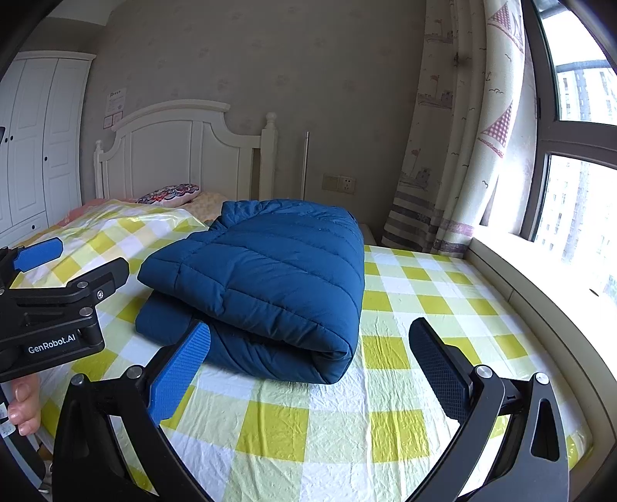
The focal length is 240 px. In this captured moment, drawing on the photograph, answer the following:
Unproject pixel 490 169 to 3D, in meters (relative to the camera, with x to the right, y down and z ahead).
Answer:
(0.426, -0.202, 0.417)

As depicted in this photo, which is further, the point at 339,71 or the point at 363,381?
the point at 339,71

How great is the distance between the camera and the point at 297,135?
1113mm

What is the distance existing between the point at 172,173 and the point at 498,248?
5.234 ft

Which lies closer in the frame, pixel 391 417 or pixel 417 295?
pixel 391 417

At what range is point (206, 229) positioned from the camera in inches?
22.49

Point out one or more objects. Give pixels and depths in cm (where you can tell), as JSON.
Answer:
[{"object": "jacket", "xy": [270, 278], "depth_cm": 22.8}, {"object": "window sill", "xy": [540, 286]}]

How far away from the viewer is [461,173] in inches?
18.97

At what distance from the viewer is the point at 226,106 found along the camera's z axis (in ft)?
3.46

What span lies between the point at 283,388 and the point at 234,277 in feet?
0.42

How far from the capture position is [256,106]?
1.06 meters

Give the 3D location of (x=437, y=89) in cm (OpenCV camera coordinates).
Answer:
(52.3, -68.3, 69.9)

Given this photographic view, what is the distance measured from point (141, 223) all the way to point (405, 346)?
62.1 centimetres

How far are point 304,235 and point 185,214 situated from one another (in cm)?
46.2

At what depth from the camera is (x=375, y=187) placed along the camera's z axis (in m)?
1.18

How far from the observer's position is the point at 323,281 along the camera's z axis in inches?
9.31

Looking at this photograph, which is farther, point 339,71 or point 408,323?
point 339,71

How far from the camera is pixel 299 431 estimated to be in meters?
0.18
